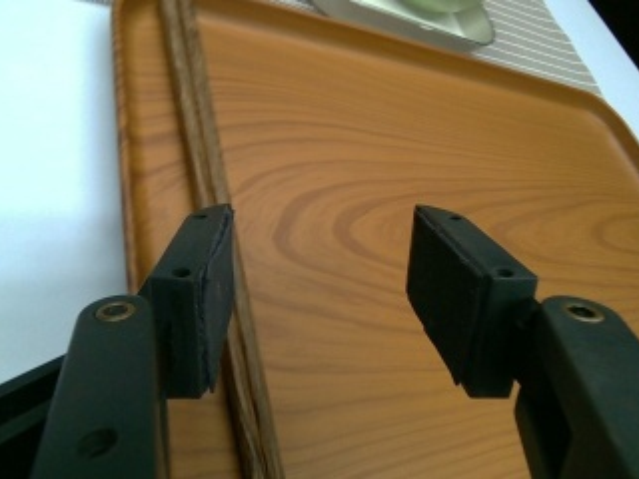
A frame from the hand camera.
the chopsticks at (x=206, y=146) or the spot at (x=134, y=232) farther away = the chopsticks at (x=206, y=146)
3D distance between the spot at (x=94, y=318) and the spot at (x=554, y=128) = 329 mm
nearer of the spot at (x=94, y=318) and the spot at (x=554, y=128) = the spot at (x=94, y=318)
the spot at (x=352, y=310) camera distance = 156 mm
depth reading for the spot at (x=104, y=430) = 49 mm
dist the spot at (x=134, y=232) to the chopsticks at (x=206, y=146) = 47 mm
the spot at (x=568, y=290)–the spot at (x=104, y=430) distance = 234 mm
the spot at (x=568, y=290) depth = 227 mm
